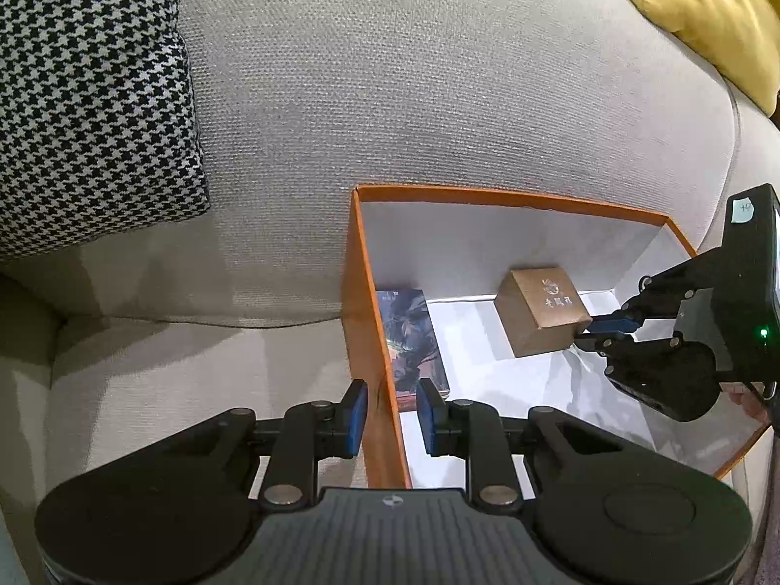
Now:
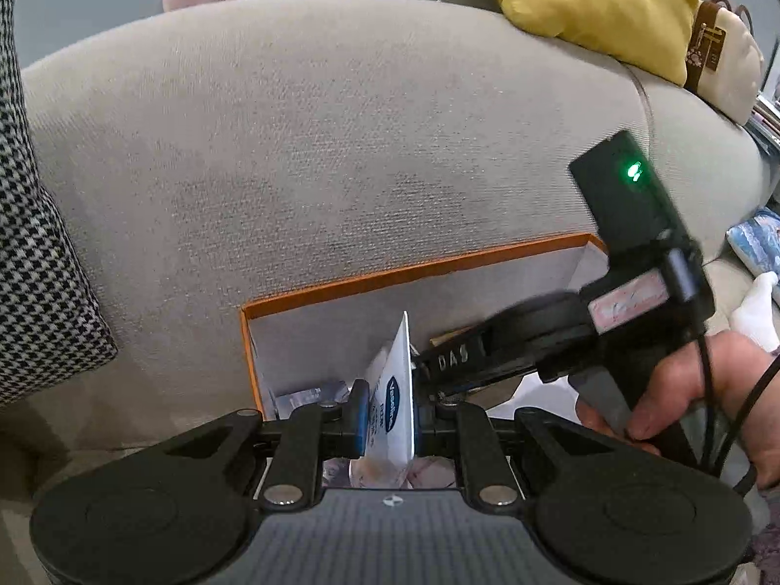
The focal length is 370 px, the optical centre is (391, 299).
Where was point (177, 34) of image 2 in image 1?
out of view
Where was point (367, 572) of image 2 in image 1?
on the gripper
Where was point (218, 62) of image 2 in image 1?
out of view
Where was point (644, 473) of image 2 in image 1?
on the gripper
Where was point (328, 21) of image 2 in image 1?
out of view
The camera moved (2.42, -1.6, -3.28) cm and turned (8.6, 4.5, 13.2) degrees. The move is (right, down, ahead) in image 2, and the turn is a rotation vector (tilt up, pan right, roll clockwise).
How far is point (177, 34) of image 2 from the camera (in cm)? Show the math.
In image 1: out of view, so can't triangulate
Depth by eye ≈ 14.3 cm
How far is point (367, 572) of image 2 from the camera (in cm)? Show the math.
In image 1: it moves with the camera, so can't triangulate
Depth by eye ≈ 4.2 cm
